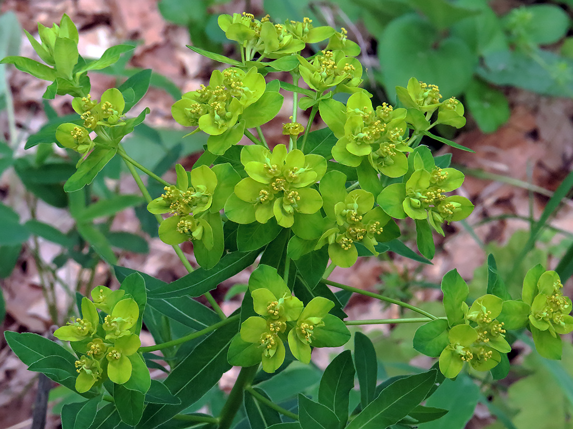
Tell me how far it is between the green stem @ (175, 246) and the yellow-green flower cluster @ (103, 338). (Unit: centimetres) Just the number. 4.3
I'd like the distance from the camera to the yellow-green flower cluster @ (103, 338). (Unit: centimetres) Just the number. 25.1
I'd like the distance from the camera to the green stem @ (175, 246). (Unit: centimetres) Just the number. 27.5
